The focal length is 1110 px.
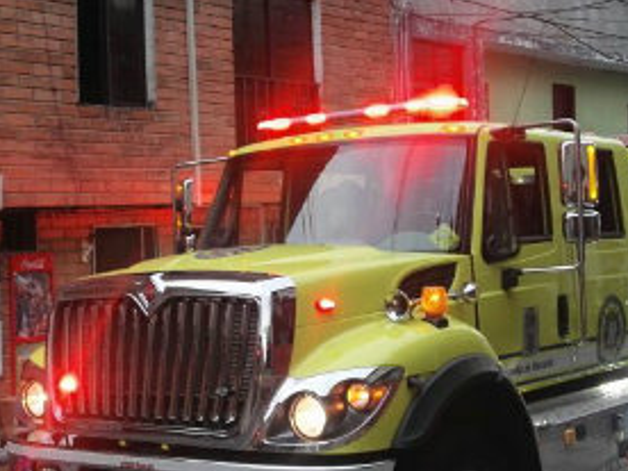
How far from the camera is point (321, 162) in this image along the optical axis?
652 centimetres

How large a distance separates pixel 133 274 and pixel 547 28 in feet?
43.8

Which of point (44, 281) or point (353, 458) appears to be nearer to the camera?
point (353, 458)

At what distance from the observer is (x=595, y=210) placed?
649cm

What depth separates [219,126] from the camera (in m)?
12.0

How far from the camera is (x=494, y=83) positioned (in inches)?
664

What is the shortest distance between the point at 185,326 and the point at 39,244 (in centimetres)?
544

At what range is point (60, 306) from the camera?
18.8ft

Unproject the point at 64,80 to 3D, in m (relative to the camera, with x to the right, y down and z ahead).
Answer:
(-2.31, -1.44, 10.28)

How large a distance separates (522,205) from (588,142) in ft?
2.22

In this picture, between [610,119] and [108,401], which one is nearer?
[108,401]

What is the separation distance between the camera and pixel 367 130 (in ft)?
21.4

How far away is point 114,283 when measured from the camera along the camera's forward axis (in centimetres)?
551

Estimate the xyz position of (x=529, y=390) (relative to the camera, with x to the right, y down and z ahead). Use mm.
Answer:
(1186, 851, 6201)

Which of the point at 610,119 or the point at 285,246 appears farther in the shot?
the point at 610,119

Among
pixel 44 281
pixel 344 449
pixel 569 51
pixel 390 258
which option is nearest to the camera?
pixel 344 449

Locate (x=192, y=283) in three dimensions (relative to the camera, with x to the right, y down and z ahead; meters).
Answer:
(-0.57, 0.22, 5.23)

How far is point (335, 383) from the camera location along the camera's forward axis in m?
4.86

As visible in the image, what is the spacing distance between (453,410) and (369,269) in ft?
2.56

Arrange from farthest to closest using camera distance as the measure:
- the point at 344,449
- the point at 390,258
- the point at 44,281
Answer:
the point at 44,281
the point at 390,258
the point at 344,449

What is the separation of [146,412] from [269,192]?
1.86 m

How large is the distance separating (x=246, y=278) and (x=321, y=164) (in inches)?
60.9

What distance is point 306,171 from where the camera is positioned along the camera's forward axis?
21.6 ft
